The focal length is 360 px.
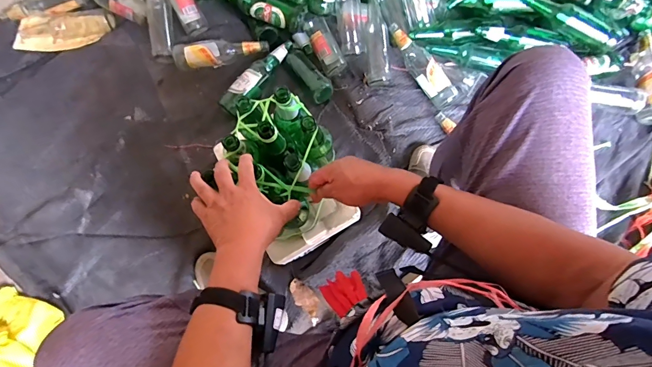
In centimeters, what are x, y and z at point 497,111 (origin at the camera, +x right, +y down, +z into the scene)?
(22.6, -9.5, 46.7)

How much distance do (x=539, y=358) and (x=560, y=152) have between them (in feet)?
0.922

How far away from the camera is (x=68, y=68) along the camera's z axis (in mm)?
1057

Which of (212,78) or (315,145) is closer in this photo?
(315,145)

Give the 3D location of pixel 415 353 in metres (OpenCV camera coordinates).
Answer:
(0.073, 0.139, 0.291)

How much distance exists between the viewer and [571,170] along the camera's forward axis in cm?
42.2

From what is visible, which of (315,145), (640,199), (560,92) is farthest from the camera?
(640,199)

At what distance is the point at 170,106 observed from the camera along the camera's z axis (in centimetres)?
101.0

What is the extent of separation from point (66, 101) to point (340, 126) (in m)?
0.783

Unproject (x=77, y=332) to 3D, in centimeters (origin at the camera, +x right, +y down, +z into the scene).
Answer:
(-27.0, 16.2, 39.2)

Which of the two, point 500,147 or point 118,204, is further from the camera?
point 118,204

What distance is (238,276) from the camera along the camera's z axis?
0.416 metres

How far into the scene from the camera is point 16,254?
2.974 ft

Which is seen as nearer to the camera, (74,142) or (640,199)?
(640,199)

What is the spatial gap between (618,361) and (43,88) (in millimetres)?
1340

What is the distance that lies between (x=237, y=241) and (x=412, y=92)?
0.737 metres

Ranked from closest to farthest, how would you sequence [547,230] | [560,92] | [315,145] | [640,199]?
[547,230] → [560,92] → [315,145] → [640,199]

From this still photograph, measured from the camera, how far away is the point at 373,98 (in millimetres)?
1011

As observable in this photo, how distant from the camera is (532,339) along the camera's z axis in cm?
23.4

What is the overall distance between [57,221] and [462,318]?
3.359 ft

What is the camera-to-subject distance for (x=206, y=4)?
1.057 meters

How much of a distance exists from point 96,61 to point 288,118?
30.02 inches

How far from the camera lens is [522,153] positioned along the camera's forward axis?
0.438m
